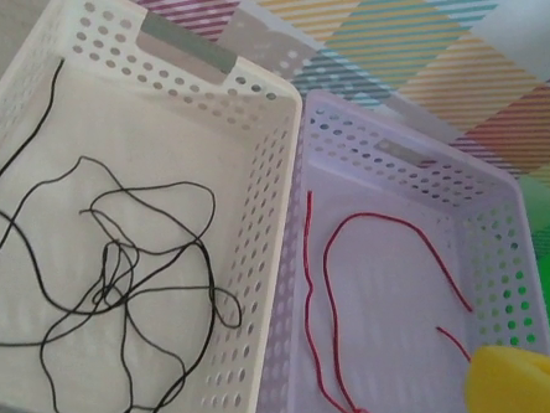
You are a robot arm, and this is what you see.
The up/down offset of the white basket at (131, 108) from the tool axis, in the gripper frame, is 2.0 inches down.
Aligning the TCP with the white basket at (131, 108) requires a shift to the left.
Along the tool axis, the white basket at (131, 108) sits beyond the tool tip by 13.7 inches.
